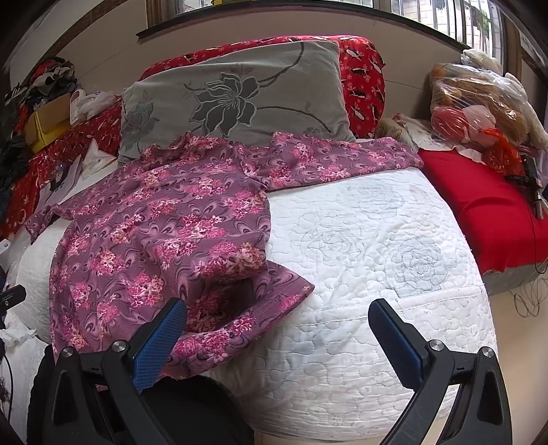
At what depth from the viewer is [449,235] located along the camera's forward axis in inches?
10.39

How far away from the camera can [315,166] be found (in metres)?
0.411

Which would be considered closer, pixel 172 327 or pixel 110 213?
pixel 172 327

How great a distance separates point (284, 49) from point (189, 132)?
320 mm

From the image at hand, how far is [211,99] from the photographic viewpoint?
460mm

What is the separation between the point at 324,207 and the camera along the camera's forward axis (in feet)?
1.058

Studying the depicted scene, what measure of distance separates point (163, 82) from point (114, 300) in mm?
563

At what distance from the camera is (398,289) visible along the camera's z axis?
0.710 feet

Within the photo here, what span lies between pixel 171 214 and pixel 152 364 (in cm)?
28.9

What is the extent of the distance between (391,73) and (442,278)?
2.828ft

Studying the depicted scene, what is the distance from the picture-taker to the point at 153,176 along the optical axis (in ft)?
1.320

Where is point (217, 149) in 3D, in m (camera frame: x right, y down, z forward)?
(-0.126, -0.162, 0.451)

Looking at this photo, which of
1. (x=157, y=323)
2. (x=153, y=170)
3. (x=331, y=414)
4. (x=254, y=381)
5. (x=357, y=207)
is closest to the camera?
(x=157, y=323)

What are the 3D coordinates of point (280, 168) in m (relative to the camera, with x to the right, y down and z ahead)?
(0.012, -0.102, 0.396)

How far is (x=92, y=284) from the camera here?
224mm

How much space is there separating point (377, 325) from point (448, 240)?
275mm

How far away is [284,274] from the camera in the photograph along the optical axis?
0.762 feet

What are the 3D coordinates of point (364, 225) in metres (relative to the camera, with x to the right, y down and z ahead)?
(0.129, 0.003, 0.292)

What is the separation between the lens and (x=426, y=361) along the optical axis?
52mm

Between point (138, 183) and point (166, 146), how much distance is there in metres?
0.147

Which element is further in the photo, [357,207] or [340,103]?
[340,103]

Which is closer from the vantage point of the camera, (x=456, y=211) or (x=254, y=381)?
(x=254, y=381)

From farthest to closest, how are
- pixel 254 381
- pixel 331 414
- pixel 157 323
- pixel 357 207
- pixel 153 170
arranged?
pixel 153 170, pixel 357 207, pixel 254 381, pixel 331 414, pixel 157 323
